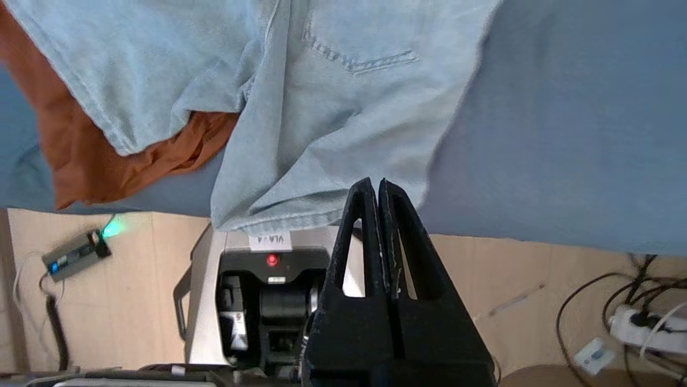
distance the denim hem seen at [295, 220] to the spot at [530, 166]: 26.5 cm
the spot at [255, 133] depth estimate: 37.8 cm
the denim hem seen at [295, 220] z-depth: 39.6 cm
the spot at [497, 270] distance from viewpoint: 94.4 cm
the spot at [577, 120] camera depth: 35.1 cm
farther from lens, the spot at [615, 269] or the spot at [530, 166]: The spot at [615, 269]
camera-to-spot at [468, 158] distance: 37.6 cm
